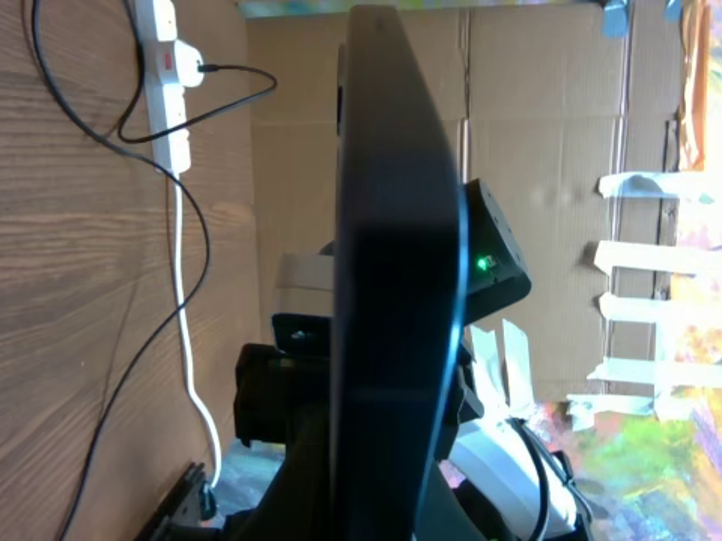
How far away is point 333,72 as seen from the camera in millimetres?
1001

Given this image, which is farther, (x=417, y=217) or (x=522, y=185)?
(x=522, y=185)

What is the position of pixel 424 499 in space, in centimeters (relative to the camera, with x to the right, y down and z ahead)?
(0.8, 2.9, 6.1)

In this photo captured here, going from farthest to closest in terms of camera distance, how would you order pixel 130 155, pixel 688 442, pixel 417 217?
pixel 688 442, pixel 130 155, pixel 417 217

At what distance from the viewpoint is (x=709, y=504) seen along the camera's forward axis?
43.67 inches

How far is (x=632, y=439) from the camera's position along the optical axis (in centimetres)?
109.3

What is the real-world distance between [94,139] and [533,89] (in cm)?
82.9

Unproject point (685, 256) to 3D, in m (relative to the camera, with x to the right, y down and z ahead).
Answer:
(0.668, -0.029, 1.020)

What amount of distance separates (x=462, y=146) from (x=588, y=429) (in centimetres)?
68.2

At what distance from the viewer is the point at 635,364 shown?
1063mm

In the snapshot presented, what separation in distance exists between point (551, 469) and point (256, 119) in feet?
2.840

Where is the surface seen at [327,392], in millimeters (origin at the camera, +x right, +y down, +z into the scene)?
(-15, 53, 212)

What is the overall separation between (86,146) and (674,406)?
47.32 inches

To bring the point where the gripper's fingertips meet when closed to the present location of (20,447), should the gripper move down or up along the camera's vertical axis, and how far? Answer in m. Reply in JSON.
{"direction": "down", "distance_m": 0.105}

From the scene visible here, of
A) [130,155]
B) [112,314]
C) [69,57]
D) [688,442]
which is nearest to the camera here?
[69,57]

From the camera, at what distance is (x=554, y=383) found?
107.9 cm

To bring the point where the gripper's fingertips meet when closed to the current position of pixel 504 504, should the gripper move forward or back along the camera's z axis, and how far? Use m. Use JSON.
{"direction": "forward", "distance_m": 0.318}

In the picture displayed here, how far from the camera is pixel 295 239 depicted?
106.0 cm

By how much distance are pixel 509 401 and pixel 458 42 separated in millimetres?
769

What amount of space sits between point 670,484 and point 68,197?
129.3 cm

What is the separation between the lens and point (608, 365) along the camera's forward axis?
3.499 ft

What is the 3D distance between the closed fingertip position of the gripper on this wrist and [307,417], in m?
0.105

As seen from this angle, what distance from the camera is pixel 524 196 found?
1.018 meters

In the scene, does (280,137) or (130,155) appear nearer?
(130,155)

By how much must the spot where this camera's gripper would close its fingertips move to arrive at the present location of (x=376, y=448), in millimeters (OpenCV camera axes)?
(5, -14, -41)

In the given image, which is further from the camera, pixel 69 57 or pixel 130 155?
pixel 130 155

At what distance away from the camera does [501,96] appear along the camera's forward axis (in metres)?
0.990
